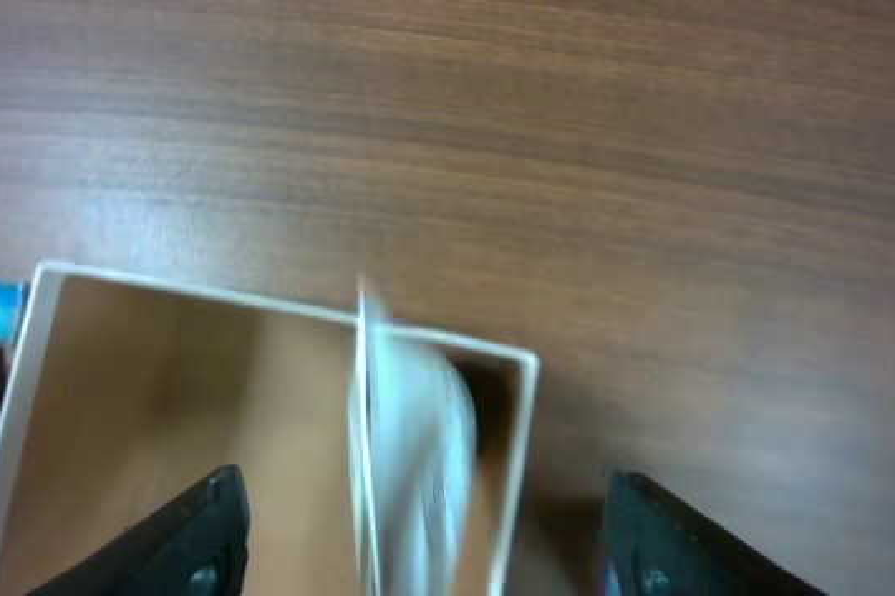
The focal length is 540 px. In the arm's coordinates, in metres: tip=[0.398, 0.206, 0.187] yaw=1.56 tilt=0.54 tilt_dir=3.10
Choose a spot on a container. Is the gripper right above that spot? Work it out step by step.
Container: at (178, 379)
Going straight down, the gripper lands at: (436, 400)
Error right in the picture ≈ -0.141 m
Error up in the picture ≈ 0.009 m
Picture right, in the arm's axes = (cos(yaw), sin(yaw)) = (cos(1.56), sin(1.56)) = (0.011, 1.000)
Picture up, in the arm's axes = (-sin(yaw), cos(yaw)) = (-1.000, 0.011)
Move = error right * picture right + error up * picture up = -0.141 * (0.011, 1.000) + 0.009 * (-1.000, 0.011) = (-0.011, -0.141) m
Target = tip + move = (0.398, 0.206) + (-0.011, -0.141) = (0.387, 0.065) m
Length of the move = sqrt((-0.011)^2 + (-0.141)^2) = 0.141 m
Lined up (within 0.02 m)? 0.141 >= 0.02, so no
